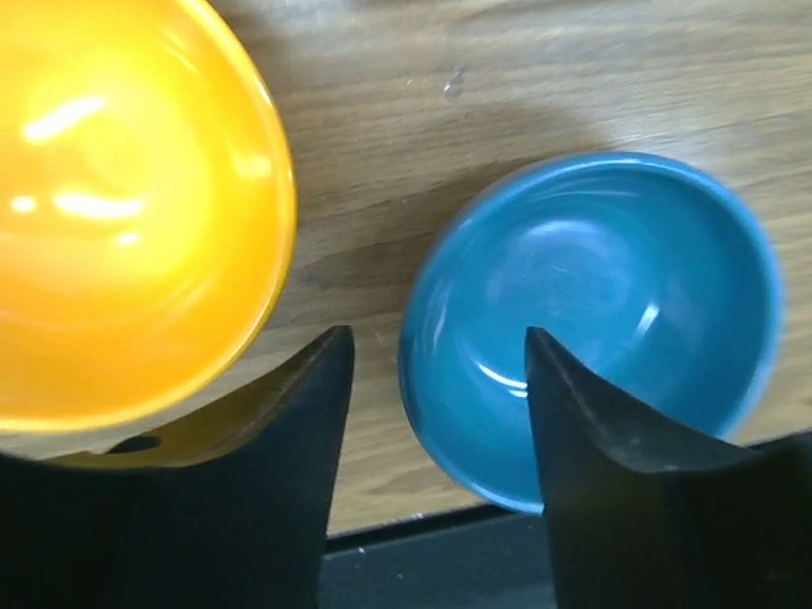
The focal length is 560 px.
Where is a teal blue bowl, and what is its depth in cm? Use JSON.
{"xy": [627, 254], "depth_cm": 19.7}
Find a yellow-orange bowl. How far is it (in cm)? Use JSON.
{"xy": [148, 189], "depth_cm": 14.7}
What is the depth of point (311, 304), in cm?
18.8
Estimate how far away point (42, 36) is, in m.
0.125
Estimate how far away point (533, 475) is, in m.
0.188
